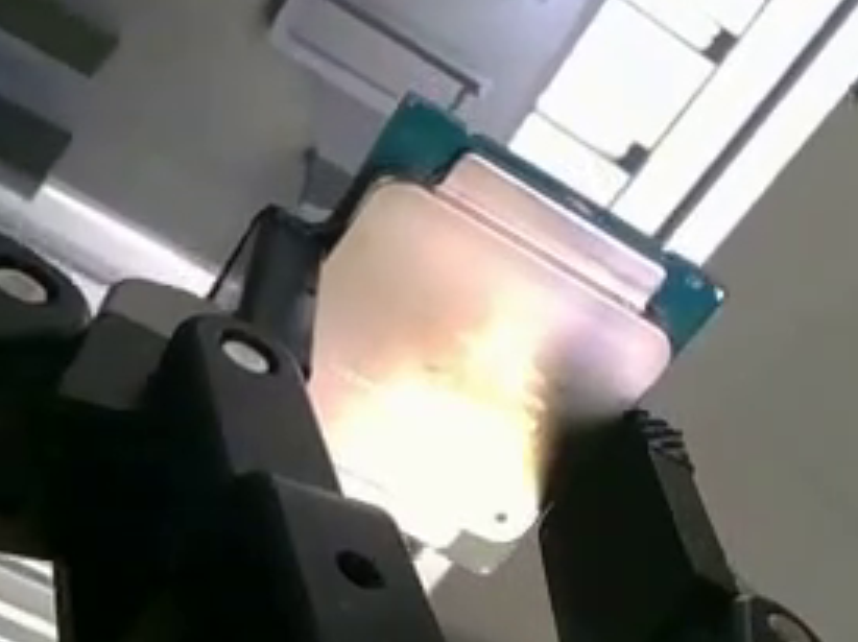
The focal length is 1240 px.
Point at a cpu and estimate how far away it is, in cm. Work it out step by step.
Location: (486, 330)
Edge pixels: (313, 247), (573, 416)
Size in pixels = √((573 − 313)² + (416 − 247)²) = 310 px
Real size ≈ 3.7 cm
Distance = focal length × real size / size in pixels = 1240 × 3.7 / 310 = 14.8 cm
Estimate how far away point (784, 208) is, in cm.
124.4
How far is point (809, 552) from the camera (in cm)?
148.4
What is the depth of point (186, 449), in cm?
9.9
